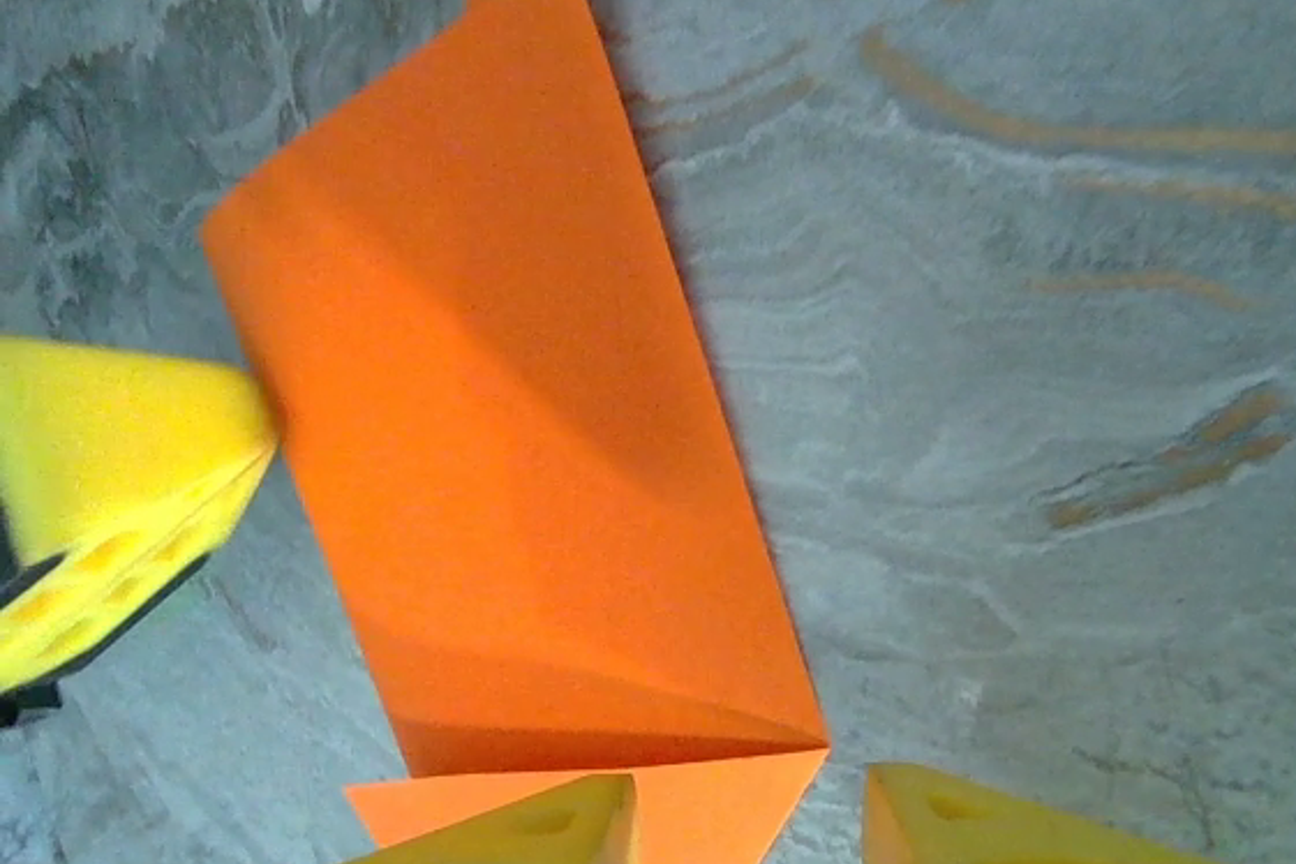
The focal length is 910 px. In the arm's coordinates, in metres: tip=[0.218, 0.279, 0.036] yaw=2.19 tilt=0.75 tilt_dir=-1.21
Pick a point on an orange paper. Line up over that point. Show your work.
Orange paper: pixel (453, 289)
Spot straight below the gripper: (870, 727)
Error right in the image ≈ -0.066 m
Error up in the image ≈ 0.051 m
Image right, in the arm's axes = (cos(yaw), sin(yaw)) = (cos(2.19), sin(2.19)) = (-0.580, 0.814)
Image up, in the arm's axes = (-sin(yaw), cos(yaw)) = (-0.814, -0.580)
Move = error right * image right + error up * image up = -0.066 * (-0.580, 0.814) + 0.051 * (-0.814, -0.580) = (-0.003, -0.083) m
New position = tip + move = (0.218, 0.279) + (-0.003, -0.083) = (0.215, 0.196) m
Length of the move = sqrt((-0.003)^2 + (-0.083)^2) = 0.083 m
Already lined up (within 0.02 m)? 0.083 >= 0.02, so no
